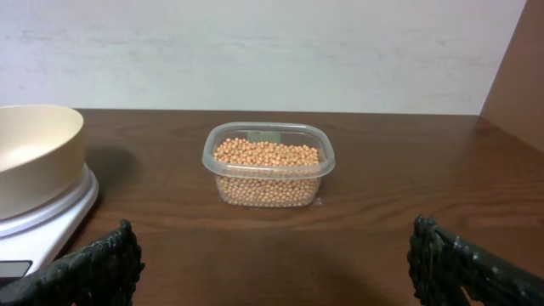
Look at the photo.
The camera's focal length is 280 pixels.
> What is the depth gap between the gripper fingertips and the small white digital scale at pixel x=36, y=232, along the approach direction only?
0.143 meters
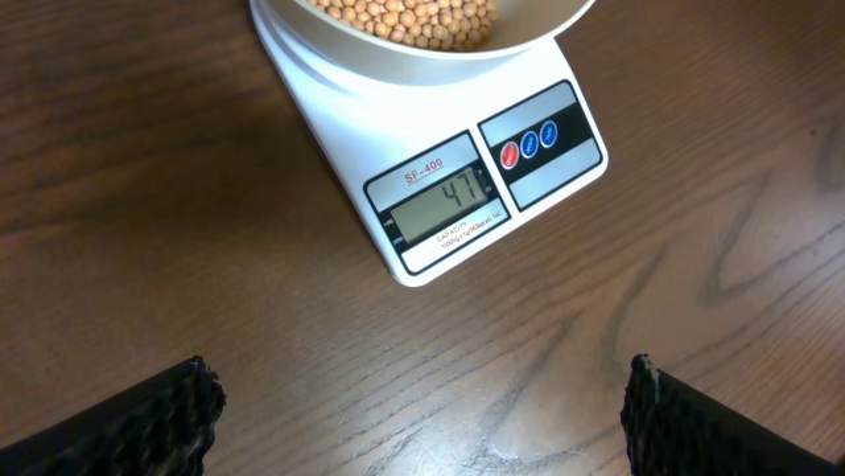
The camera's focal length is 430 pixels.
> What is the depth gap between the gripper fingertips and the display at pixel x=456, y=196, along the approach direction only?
0.147 meters
